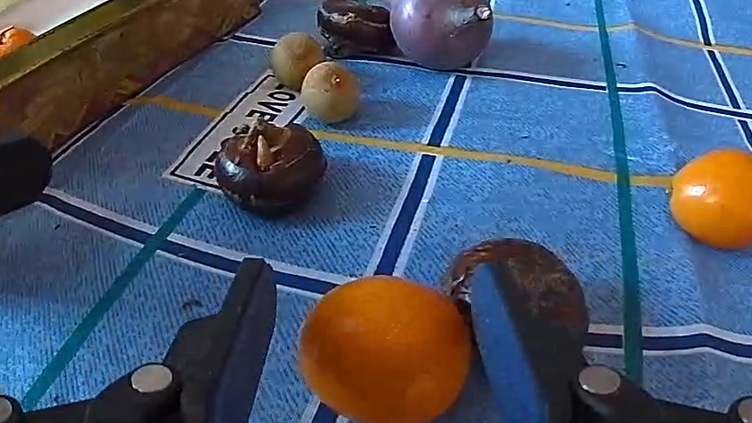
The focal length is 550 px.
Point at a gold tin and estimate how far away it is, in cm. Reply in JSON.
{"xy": [56, 85], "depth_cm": 21.6}
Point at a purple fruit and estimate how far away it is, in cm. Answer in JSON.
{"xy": [441, 16], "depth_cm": 25.5}
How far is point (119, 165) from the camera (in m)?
0.209
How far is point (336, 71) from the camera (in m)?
0.232
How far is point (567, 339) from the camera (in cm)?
8.4
